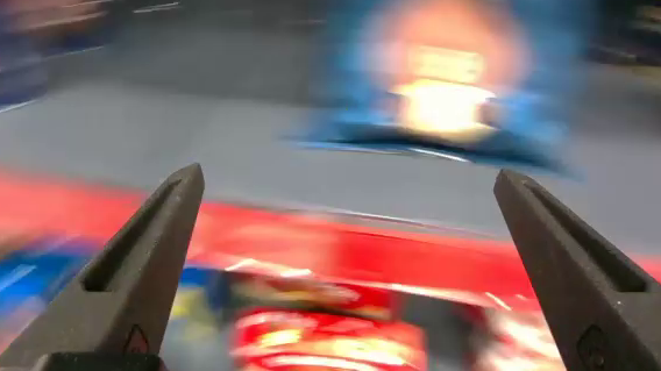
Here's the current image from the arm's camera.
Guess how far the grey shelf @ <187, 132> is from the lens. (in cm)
32.0
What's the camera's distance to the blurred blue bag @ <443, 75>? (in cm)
27.9
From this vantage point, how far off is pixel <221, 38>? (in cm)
44.3
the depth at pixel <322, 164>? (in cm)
29.7
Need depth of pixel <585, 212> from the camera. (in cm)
27.6
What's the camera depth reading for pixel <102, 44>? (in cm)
42.1
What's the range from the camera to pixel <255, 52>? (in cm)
42.1
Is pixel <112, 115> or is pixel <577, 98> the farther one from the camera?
pixel <577, 98>
